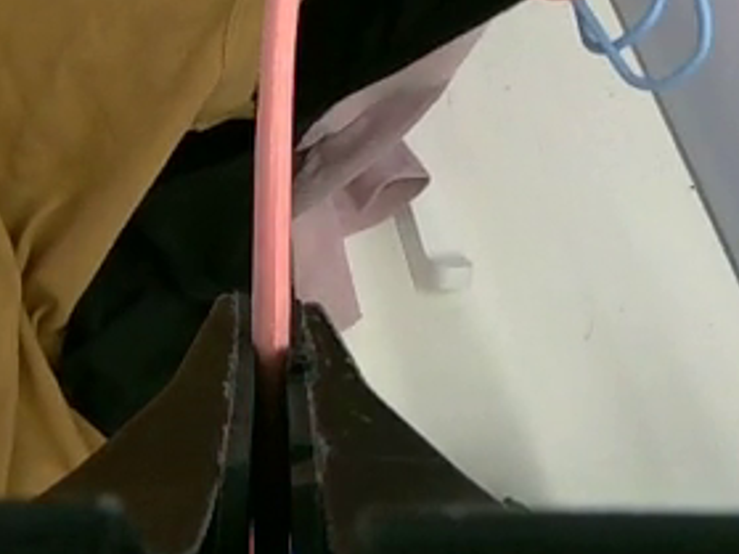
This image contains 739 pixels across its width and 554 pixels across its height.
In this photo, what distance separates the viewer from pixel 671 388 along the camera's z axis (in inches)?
29.23

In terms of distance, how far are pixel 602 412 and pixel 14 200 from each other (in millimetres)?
418

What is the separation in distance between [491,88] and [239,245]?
347 millimetres

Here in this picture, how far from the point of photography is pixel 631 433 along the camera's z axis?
2.318 ft

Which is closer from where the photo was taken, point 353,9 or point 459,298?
point 353,9

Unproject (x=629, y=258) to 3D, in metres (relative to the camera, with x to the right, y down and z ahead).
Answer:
(0.190, -0.015, 0.776)

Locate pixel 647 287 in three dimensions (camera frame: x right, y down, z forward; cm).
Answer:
(20.2, 0.6, 77.3)

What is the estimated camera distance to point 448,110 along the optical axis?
0.742 metres

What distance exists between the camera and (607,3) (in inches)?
35.53

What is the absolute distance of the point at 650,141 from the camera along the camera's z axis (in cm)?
84.8

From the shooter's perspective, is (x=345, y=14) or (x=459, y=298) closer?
(x=345, y=14)

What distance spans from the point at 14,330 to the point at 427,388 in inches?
10.51

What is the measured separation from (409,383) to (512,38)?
324 mm

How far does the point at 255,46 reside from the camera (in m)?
0.372

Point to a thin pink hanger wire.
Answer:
(274,133)

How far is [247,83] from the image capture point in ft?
1.298

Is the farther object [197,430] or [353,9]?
[353,9]

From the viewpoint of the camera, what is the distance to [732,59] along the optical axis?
90.2cm
